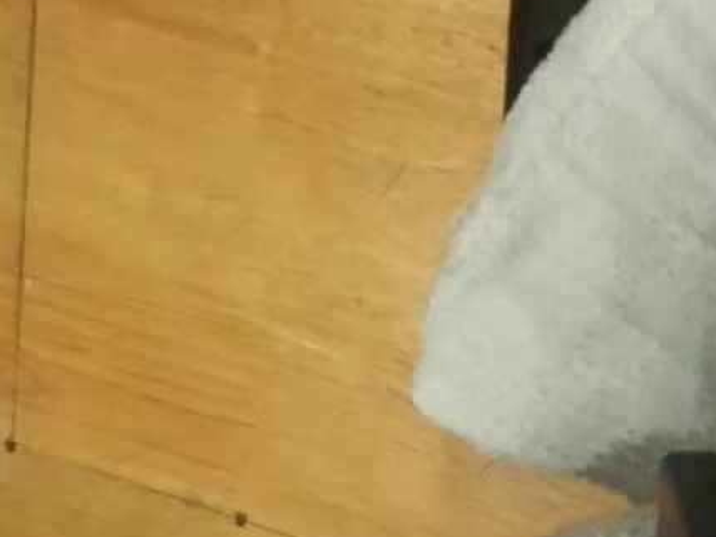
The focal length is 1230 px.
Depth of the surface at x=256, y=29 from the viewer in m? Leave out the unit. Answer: 0.366
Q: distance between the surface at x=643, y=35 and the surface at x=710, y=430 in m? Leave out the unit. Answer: 0.060
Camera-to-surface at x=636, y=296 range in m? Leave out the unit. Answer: 0.185
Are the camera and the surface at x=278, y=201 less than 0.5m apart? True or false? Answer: true
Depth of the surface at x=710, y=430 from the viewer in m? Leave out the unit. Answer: 0.184
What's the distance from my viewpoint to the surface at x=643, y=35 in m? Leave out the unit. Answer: 0.176
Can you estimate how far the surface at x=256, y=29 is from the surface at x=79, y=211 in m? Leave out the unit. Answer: 0.086
